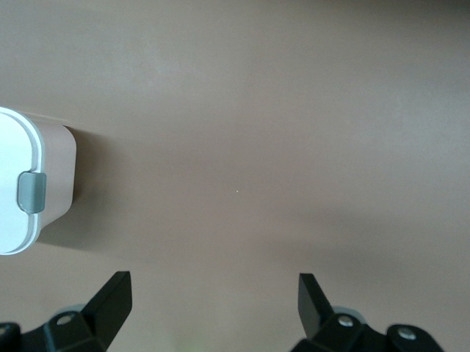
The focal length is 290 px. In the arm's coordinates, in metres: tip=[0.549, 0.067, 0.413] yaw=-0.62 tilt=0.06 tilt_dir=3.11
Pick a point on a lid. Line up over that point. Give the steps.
Lid: at (22, 143)
Spot straight below the gripper: (239, 176)
Offset right in the picture ≈ -0.322 m
Offset up in the picture ≈ 0.076 m
Picture right, in the arm's axes = (cos(yaw), sin(yaw)) = (cos(-0.62), sin(-0.62)) = (0.814, -0.581)
Picture up, in the arm's axes = (-sin(yaw), cos(yaw)) = (0.581, 0.814)
Move = offset right · picture right + offset up · picture up = -0.322 · (0.814, -0.581) + 0.076 · (0.581, 0.814) = (-0.218, 0.249) m
Target = tip + move = (0.549, 0.067) + (-0.218, 0.249) = (0.331, 0.316) m
Length of the move = √((-0.218)² + 0.249²) = 0.331 m
Lined up already (within 0.02 m)? 0.331 ≥ 0.02, so no
